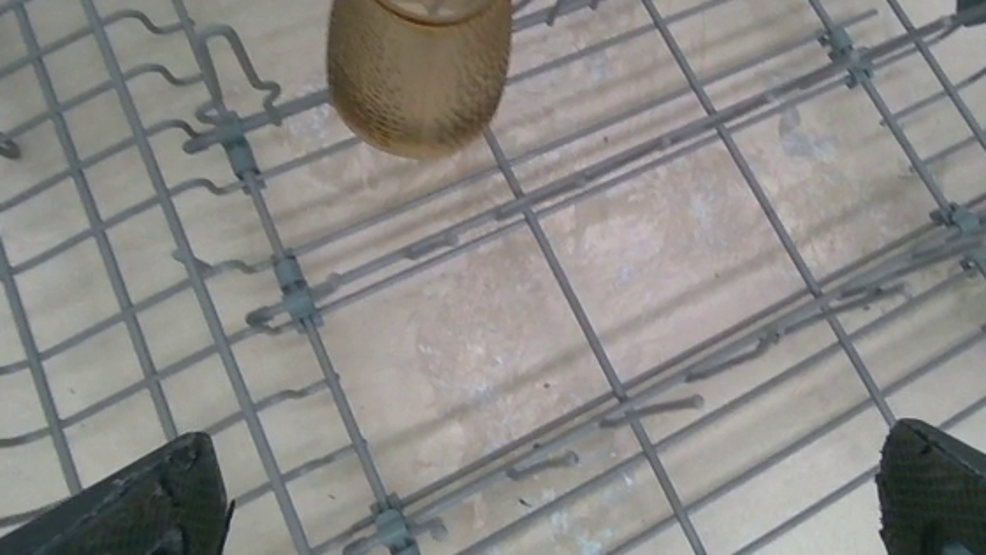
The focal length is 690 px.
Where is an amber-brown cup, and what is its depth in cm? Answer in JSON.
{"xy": [419, 27], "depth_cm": 22.4}
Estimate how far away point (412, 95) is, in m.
0.25
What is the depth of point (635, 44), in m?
0.39
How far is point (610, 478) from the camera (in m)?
0.32
